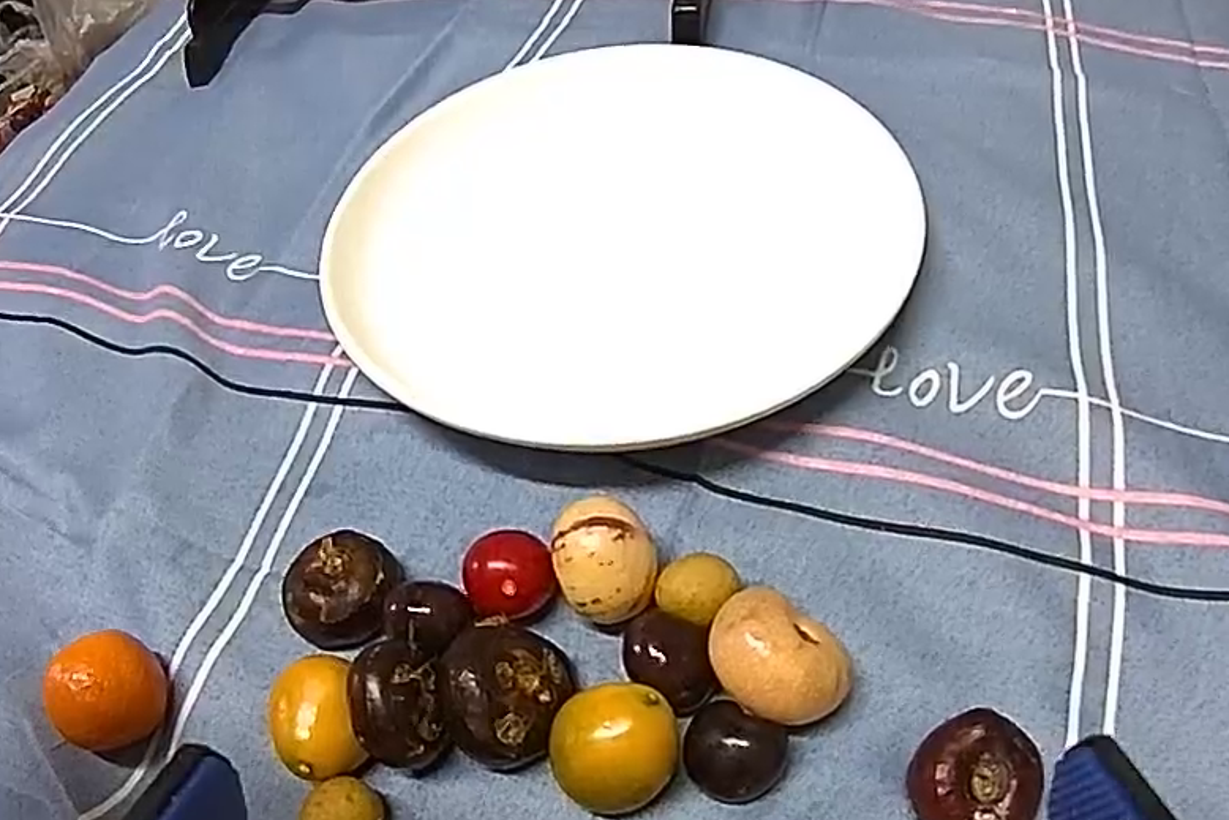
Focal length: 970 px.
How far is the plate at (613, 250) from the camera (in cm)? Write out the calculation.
Real size ~ 25.7 cm
Opposite edges: (321, 277), (925, 218)
Size in the image = sqrt((925 - 321)**2 + (277 - 218)**2) = 607 px
Distance from the camera = focal length * real size / size in the image = 970 * 25.7 / 607 = 41.1 cm
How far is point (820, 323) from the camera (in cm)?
37.9
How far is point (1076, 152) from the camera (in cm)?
42.7
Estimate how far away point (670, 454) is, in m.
0.36
